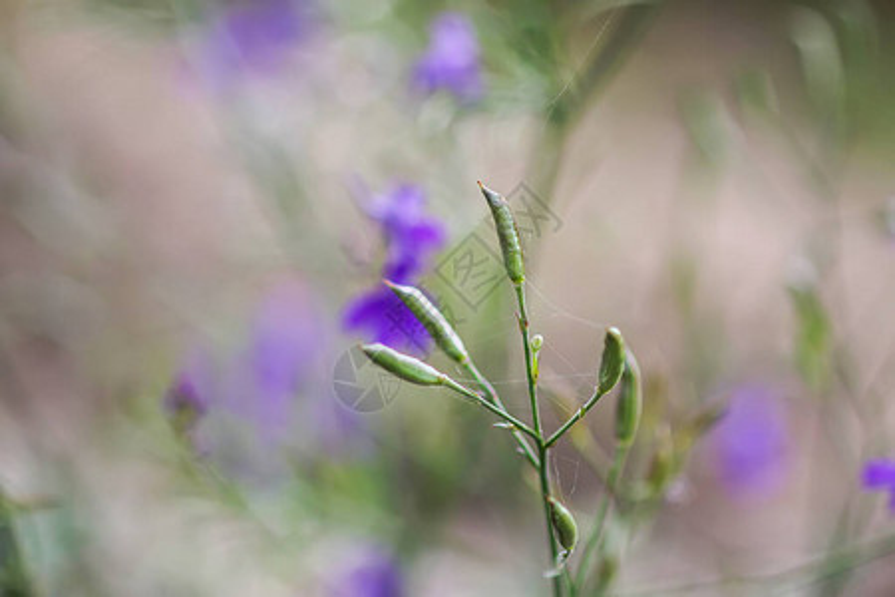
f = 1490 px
Input: Need the slender seed pod seen at [506, 235]'s length. Reply in plain English.
Output: It comes to about 1.5 centimeters.
Input: length the green plant stem seen at [500, 404] please
Reply in plain English.
Output: That's around 1.8 centimeters.
Input: Nearer to camera: the slender seed pod seen at [506, 235], or the thin branching stem seen at [601, 514]? Reply in plain English.
Output: Closer: the slender seed pod
